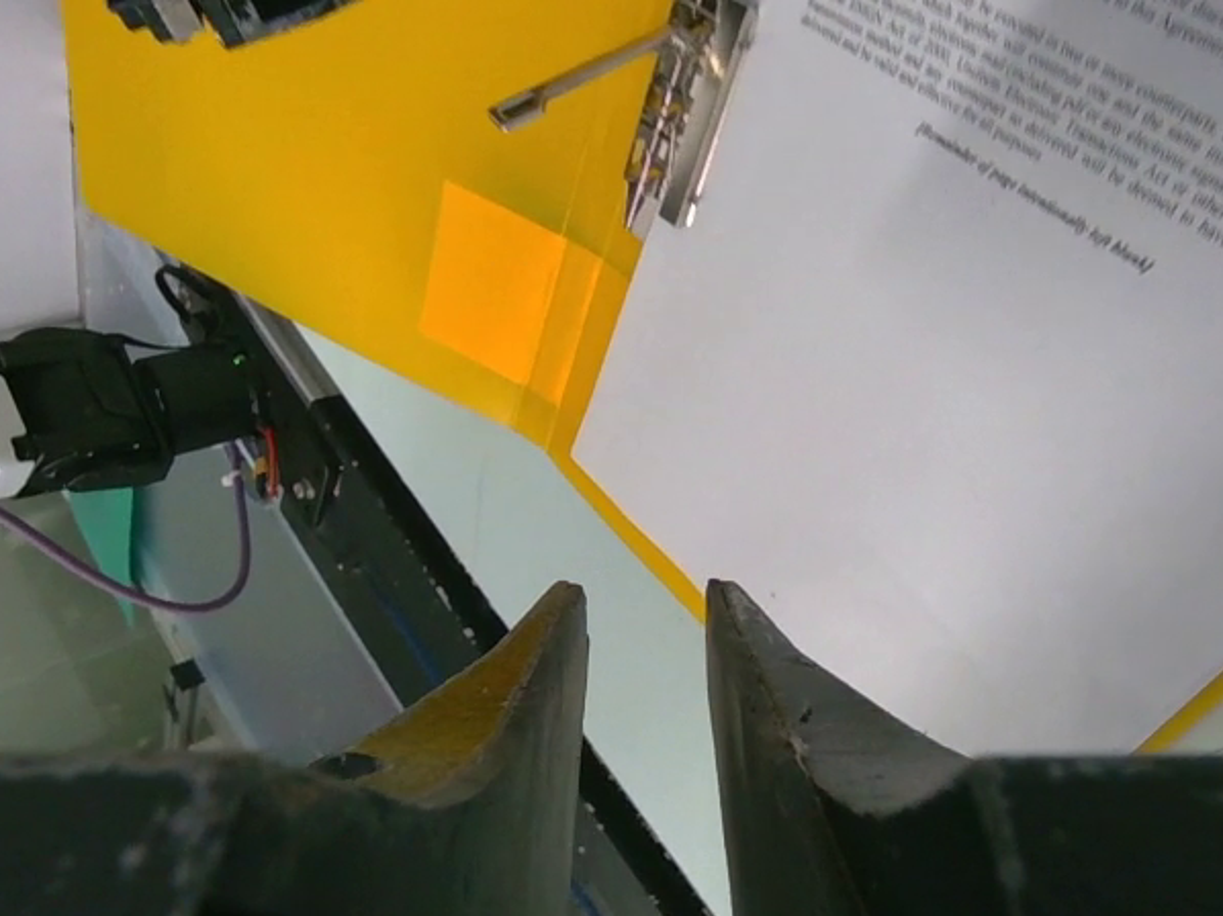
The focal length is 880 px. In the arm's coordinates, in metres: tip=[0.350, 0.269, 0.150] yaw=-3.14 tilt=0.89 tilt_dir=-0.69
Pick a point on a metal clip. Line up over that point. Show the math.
Metal clip: pixel (698, 46)
Going straight down, the gripper lands at: (980, 433)
Error right in the picture ≈ -0.096 m
Error up in the picture ≈ 0.100 m
Picture right, in the arm's axes = (cos(yaw), sin(yaw)) = (cos(-3.14), sin(-3.14)) = (-1.000, -0.002)
Picture up, in the arm's axes = (-sin(yaw), cos(yaw)) = (0.002, -1.000)
Move = error right * picture right + error up * picture up = -0.096 * (-1.000, -0.002) + 0.100 * (0.002, -1.000) = (0.096, -0.100) m
Target = tip + move = (0.350, 0.269) + (0.096, -0.100) = (0.446, 0.169) m
Length of the move = sqrt(0.096^2 + (-0.100)^2) = 0.139 m
Already lined up (within 0.02 m)? 0.139 >= 0.02, so no
